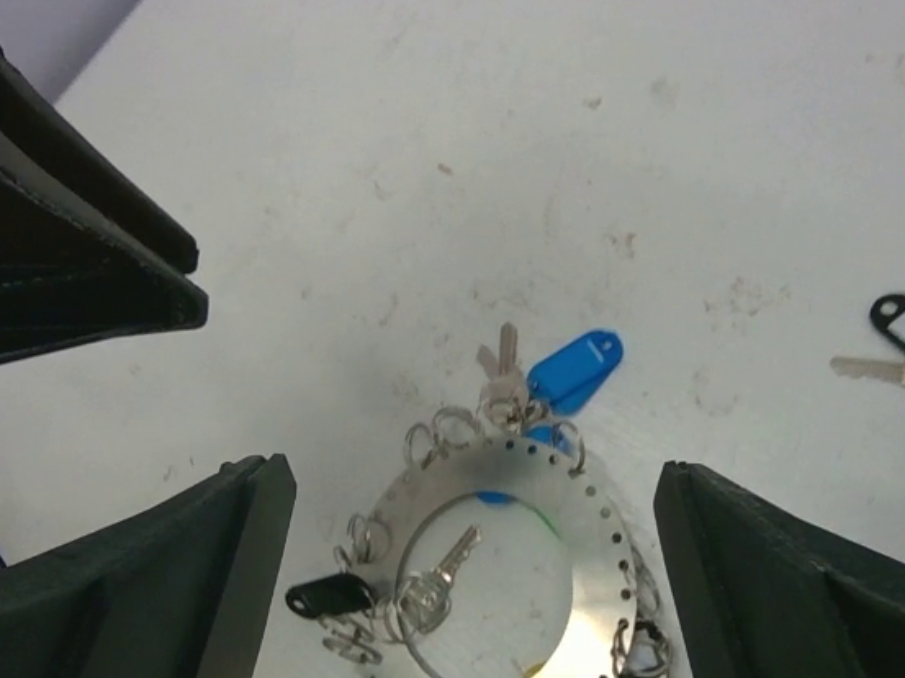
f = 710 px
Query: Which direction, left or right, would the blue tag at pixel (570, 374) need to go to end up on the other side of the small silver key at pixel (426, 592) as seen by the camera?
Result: left
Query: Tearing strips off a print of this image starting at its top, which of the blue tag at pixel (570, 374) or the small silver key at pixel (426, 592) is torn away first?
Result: the blue tag
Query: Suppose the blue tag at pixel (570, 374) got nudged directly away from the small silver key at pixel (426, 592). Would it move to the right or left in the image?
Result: right
